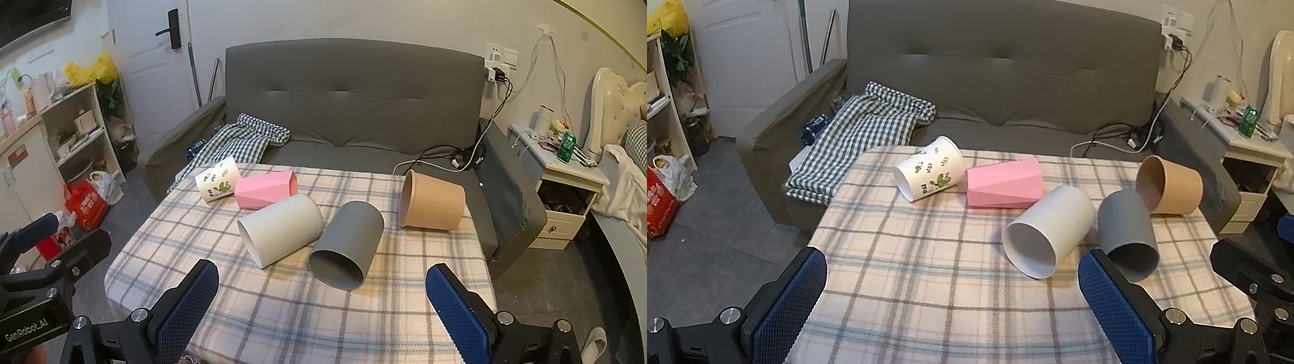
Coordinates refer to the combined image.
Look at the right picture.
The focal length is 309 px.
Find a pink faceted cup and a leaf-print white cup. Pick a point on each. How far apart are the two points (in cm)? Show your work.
Pink faceted cup: at (1003, 182), depth ≈ 38.5 cm
Leaf-print white cup: at (928, 169), depth ≈ 40.0 cm
Gap across the image ≈ 9.6 cm
Depth gap = 40.0 - 38.5 = 1.5 cm
Straight-line distance = sqrt(gap across the image^2 + depth gap^2) = sqrt(9.6^2 + 1.5^2) = 9.7 cm
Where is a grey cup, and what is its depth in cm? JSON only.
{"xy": [1128, 236], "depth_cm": 28.0}
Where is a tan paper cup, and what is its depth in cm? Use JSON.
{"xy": [1168, 184], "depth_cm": 34.9}
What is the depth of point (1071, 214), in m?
0.314
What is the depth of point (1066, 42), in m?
0.932
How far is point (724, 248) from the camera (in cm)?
91.8
